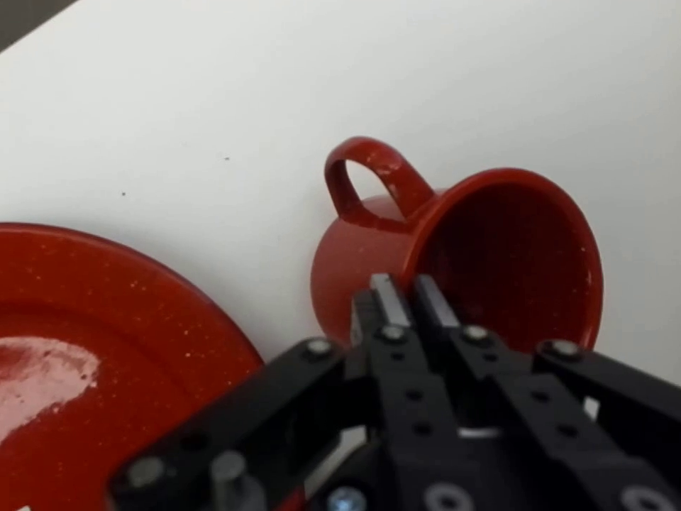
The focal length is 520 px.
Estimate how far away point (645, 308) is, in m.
0.278
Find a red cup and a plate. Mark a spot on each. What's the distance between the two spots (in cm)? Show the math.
Red cup: pixel (494, 235), depth ≈ 21.8 cm
Plate: pixel (40, 348), depth ≈ 23.9 cm
Gap across the image ≈ 20.7 cm
Depth gap = 23.9 − 21.8 = 2.1 cm
Straight-line distance = √(gap across the image² + depth gap²) = √(20.7² + 2.1²) = 20.8 cm
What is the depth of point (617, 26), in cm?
27.5
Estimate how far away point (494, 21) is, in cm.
26.7
